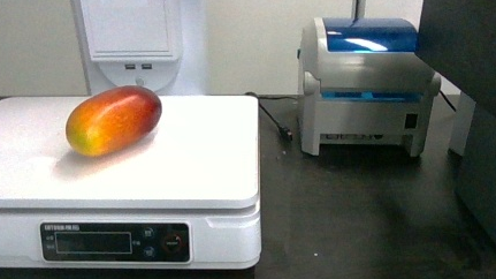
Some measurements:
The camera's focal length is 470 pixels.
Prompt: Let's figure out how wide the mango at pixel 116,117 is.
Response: 60 millimeters.

